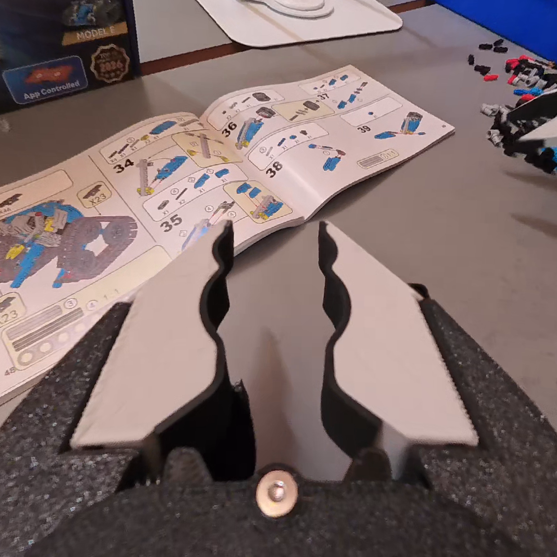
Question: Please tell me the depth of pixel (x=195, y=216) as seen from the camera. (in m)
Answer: It's 0.211 m away.

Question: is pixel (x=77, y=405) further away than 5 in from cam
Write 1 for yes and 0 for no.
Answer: 0

